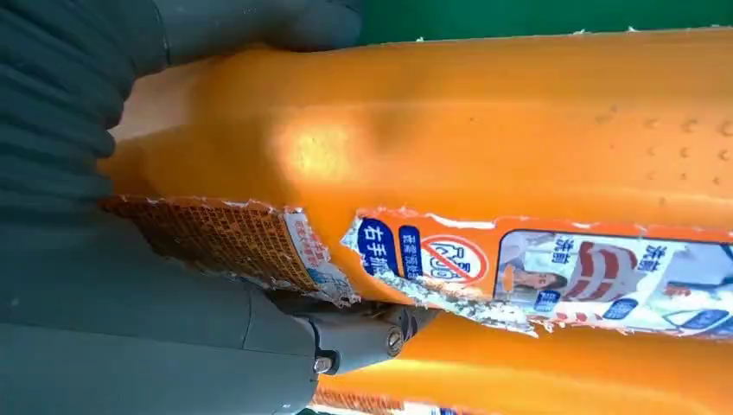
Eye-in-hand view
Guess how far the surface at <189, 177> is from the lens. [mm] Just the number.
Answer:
104
